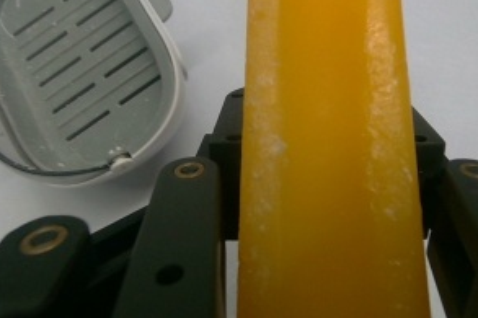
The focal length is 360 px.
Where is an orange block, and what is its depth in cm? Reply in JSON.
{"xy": [327, 124], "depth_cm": 7.4}
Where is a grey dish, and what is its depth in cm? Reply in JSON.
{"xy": [66, 67], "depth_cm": 17.6}
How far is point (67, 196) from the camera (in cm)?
18.9
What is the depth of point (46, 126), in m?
0.172
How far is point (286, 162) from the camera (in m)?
0.072
